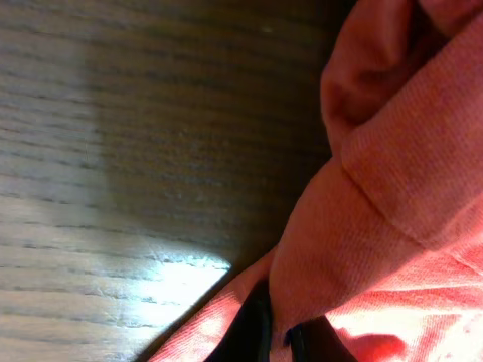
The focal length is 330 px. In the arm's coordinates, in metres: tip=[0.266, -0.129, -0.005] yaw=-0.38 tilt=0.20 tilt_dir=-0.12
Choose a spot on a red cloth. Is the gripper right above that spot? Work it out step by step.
Red cloth: pixel (440, 241)
Going straight down, the gripper lands at: (272, 278)
Gap right in the picture ~ 0.040 m
Gap up in the picture ~ 0.022 m
Picture right, in the arm's axes = (cos(yaw), sin(yaw)) = (cos(-0.38), sin(-0.38)) = (0.929, -0.371)
Picture up, in the arm's axes = (-sin(yaw), cos(yaw)) = (0.371, 0.929)
Move = gap right * picture right + gap up * picture up = 0.040 * (0.929, -0.371) + 0.022 * (0.371, 0.929) = (0.045, 0.006) m
Target = tip + move = (0.266, -0.129) + (0.045, 0.006) = (0.311, -0.123) m
Length of the move = sqrt(0.045**2 + 0.006**2) = 0.045 m
Lined up (within 0.02 m)? 0.045 >= 0.02, so no
